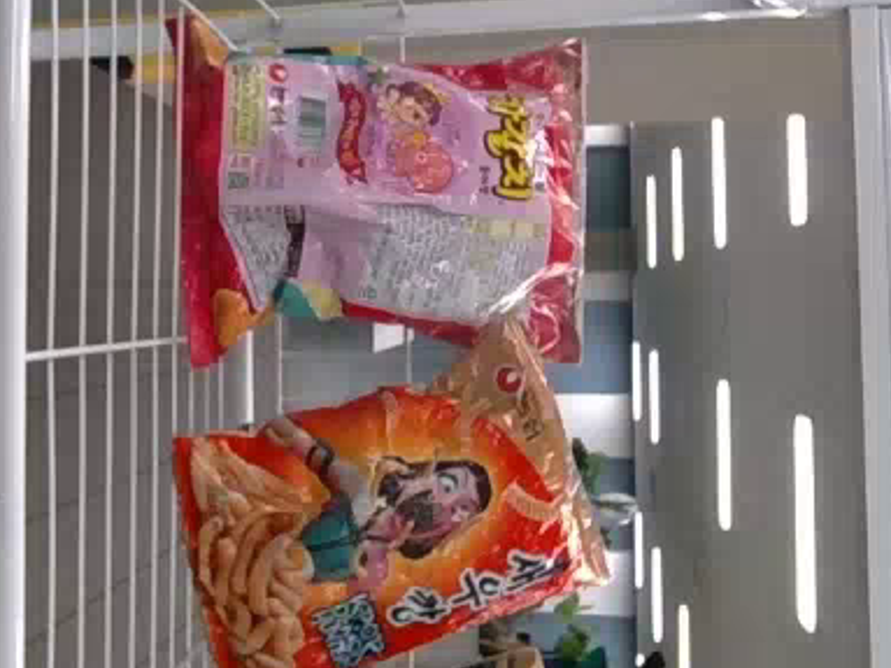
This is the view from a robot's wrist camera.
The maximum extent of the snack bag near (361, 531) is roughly 0.202 m.
